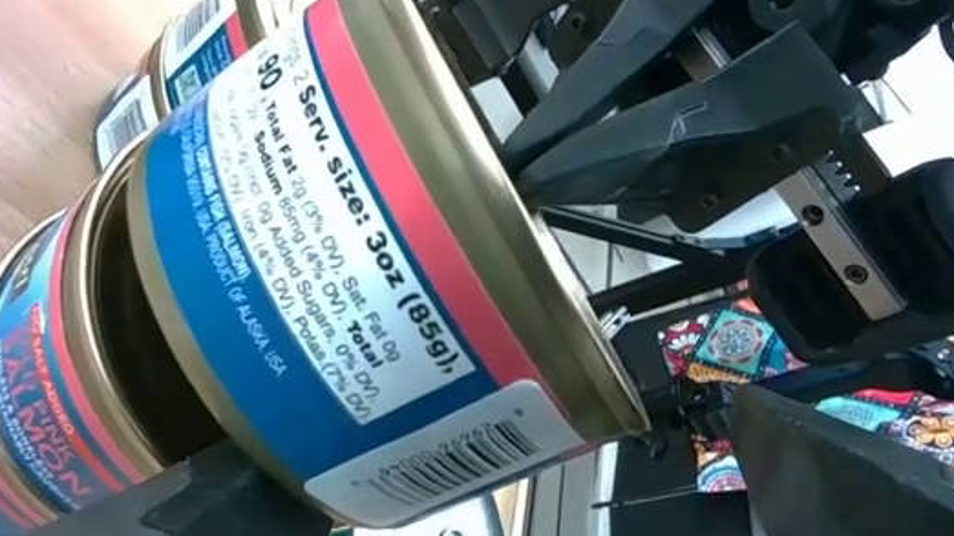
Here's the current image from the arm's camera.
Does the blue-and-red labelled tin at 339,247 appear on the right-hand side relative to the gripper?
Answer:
nope
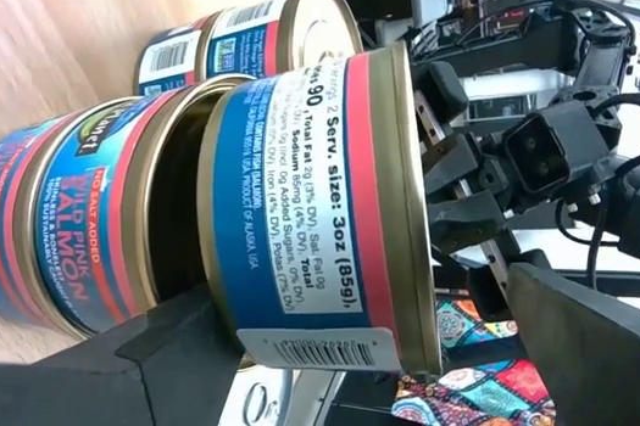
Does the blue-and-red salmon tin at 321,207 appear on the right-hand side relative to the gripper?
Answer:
nope
